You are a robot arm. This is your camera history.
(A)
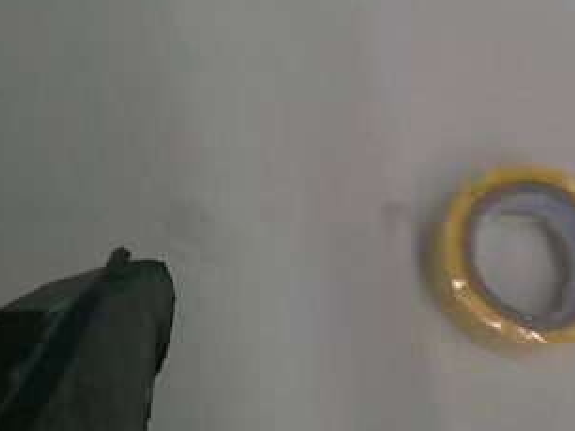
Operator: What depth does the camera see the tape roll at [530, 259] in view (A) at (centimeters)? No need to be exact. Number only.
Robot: 20
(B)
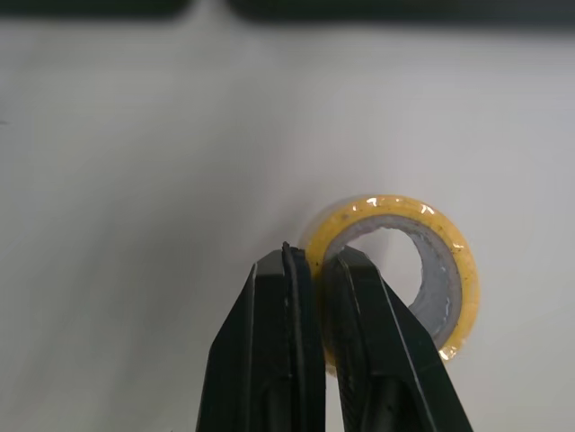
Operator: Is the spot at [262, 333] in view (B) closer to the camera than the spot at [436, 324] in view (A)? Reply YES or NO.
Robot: YES.
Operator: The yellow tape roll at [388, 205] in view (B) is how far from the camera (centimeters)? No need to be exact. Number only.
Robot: 9
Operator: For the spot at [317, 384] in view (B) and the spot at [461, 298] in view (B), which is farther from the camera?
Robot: spot at [461, 298] in view (B)
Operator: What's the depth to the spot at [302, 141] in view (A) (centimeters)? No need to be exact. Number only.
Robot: 21
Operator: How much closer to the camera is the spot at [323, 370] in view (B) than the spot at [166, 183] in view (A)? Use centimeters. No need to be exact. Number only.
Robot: 14
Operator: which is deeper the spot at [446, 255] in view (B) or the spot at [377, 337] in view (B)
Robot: spot at [446, 255] in view (B)
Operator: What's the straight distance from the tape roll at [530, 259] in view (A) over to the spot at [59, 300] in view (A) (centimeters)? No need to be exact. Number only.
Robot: 15
